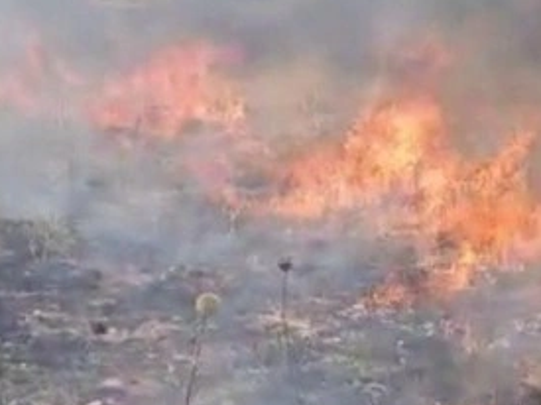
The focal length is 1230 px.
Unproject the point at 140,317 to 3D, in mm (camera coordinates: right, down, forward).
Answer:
(-949, 845, 9019)

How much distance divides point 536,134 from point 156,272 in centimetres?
507

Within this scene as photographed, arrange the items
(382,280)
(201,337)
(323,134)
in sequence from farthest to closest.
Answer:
(323,134) > (382,280) > (201,337)

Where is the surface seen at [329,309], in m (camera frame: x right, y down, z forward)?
(0.45, 0.81, 9.27)

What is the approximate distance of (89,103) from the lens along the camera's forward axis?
693 inches

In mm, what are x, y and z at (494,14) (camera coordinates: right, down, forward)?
(3170, -2650, 17347)

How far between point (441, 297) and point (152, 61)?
34.9ft

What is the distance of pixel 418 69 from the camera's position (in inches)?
652

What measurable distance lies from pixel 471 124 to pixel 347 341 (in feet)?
20.2

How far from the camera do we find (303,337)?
28.1ft

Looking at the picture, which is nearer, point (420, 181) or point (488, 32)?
point (420, 181)

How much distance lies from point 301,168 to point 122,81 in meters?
5.96

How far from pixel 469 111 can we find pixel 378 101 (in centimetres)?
142

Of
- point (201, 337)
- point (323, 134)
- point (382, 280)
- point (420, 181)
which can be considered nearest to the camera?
point (201, 337)

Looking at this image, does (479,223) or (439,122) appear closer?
(479,223)

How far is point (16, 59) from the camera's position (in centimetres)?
1949

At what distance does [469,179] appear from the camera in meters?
12.1

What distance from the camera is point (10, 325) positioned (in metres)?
8.80

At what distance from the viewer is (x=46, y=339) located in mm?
8518

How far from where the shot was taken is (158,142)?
51.0 ft

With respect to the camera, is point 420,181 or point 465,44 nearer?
point 420,181

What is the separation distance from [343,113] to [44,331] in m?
8.52

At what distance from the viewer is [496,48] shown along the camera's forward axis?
54.6 ft
